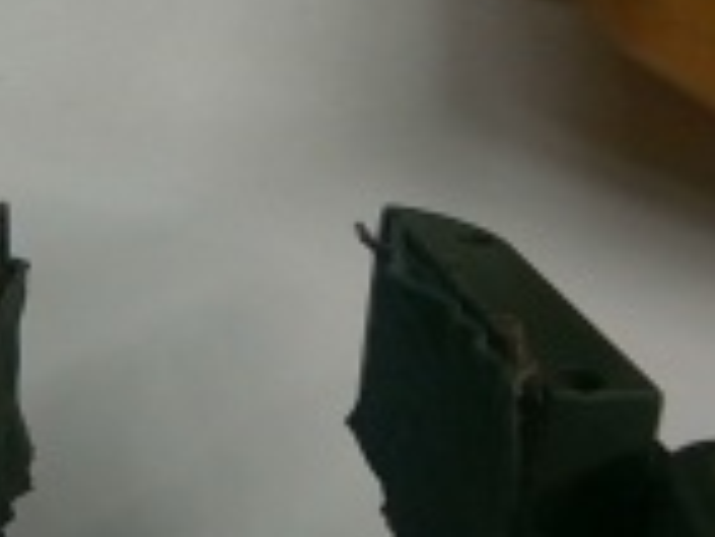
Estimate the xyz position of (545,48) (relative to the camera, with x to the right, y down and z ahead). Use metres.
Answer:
(0.032, -0.040, 0.214)

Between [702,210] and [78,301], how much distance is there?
110mm

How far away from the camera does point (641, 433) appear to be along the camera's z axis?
0.261 ft

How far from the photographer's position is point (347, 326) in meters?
0.17

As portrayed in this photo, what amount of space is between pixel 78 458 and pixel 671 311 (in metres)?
0.10

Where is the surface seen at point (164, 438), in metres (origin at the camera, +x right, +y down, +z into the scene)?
(-0.026, 0.023, 0.144)

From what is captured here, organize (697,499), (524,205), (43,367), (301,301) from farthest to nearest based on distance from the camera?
(524,205) > (301,301) > (43,367) > (697,499)

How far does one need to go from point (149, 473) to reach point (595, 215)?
0.299ft

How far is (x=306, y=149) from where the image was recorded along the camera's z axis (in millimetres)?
180

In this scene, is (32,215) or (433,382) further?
(32,215)

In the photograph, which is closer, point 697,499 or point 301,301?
point 697,499

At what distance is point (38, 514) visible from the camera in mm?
132

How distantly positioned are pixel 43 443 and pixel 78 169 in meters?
0.04

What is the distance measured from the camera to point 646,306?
0.19m

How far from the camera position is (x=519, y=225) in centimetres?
18.8

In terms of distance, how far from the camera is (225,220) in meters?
0.17

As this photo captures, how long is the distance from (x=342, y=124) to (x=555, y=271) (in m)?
0.04

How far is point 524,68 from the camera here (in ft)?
0.69

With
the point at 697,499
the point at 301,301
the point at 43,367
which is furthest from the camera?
the point at 301,301

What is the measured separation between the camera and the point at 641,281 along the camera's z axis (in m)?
0.19

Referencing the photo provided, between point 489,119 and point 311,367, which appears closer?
point 311,367

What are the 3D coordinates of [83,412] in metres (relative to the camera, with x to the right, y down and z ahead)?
(-0.036, 0.019, 0.141)
